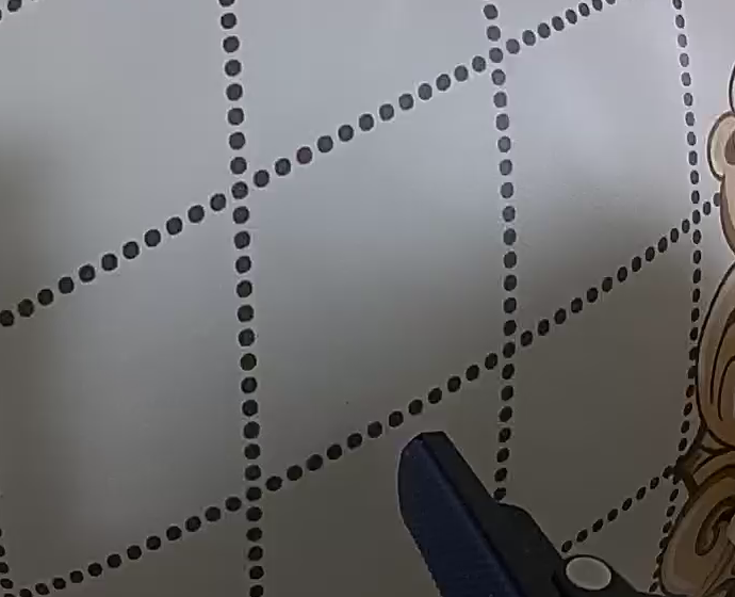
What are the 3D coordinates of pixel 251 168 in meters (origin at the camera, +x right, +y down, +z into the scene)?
(-0.044, -0.050, 0.247)

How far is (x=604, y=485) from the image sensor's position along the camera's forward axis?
31.0 cm

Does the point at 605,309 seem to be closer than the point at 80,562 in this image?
No

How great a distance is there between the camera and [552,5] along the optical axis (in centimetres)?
27.1

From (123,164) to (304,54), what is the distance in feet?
0.277

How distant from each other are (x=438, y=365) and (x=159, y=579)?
152mm

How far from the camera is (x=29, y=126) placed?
222 mm

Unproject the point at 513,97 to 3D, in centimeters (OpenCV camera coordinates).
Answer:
(6.7, -8.4, 27.1)

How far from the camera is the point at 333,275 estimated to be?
260mm

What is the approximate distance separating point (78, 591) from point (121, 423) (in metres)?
0.086

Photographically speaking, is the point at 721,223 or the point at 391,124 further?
the point at 721,223

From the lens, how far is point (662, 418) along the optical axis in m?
0.315

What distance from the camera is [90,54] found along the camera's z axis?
0.225 m

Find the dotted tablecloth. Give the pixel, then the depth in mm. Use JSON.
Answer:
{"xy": [174, 66], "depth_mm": 234}

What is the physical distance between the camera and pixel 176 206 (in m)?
0.241

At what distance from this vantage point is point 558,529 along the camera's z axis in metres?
0.307

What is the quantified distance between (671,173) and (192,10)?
0.237 m
